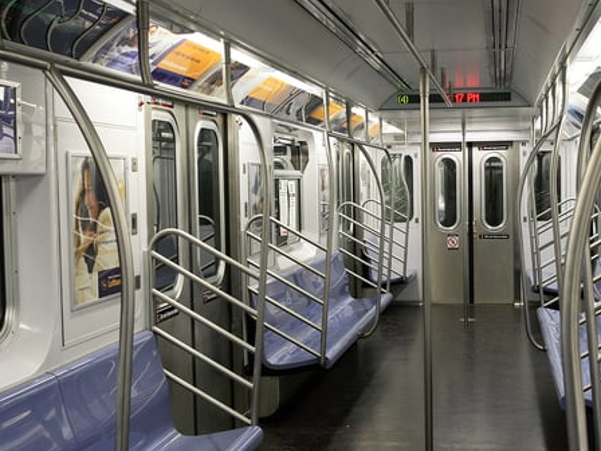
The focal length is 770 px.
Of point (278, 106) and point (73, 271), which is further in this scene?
point (278, 106)

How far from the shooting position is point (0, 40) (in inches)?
77.4

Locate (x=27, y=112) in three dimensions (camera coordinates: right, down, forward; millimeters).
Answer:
(-1041, -432, 3006)

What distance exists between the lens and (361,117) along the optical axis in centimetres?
880

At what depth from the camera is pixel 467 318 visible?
8782mm

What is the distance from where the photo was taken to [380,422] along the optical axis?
17.5 ft

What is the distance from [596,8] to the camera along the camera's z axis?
12.6 feet

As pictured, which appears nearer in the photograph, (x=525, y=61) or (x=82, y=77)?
(x=82, y=77)

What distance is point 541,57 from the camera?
5.74 meters

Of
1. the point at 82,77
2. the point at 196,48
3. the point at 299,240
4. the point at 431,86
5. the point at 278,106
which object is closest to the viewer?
the point at 82,77

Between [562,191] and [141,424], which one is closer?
[141,424]

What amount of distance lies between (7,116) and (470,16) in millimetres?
3333

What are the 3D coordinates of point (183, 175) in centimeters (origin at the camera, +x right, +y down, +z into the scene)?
(-70, -30, 467)

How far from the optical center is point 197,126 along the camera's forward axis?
190 inches

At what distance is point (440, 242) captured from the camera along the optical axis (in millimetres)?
10249

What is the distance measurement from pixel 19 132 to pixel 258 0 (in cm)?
161

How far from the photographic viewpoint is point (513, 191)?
32.8ft

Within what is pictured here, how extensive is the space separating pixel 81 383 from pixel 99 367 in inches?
5.9

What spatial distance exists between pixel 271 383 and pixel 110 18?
9.65ft

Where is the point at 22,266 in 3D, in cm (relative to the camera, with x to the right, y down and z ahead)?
(-113, 17, 318)

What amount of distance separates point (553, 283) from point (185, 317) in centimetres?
540

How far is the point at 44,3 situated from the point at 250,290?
2.65 metres

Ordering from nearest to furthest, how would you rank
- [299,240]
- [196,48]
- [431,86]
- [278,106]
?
[196,48]
[278,106]
[299,240]
[431,86]
